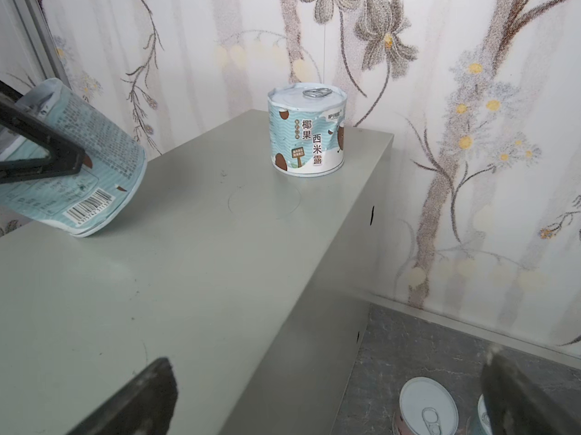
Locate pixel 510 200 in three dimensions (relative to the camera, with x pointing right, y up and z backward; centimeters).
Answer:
(34.5, 2.5, -45.0)

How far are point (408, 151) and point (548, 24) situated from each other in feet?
0.746

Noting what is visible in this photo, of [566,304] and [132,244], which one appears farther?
[566,304]

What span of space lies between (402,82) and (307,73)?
0.153 metres

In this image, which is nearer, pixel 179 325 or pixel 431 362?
pixel 179 325

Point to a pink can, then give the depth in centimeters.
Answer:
[426,421], 39.4 centimeters

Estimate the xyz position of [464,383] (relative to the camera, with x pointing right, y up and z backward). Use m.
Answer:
(0.280, -0.249, -0.482)

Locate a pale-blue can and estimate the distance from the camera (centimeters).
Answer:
[100,174], 20.5 centimeters

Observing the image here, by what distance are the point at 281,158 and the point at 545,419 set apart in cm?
25.5

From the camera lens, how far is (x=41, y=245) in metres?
0.234

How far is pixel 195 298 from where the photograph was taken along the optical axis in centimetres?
18.9

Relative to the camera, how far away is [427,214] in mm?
522

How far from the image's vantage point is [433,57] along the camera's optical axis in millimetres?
404

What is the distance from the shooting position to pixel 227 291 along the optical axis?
0.192 metres

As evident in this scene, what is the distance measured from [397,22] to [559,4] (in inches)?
7.42

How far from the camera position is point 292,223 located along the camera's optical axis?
23.9 centimetres

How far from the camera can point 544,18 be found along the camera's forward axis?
32.7 centimetres

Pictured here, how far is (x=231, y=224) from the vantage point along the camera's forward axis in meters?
0.243
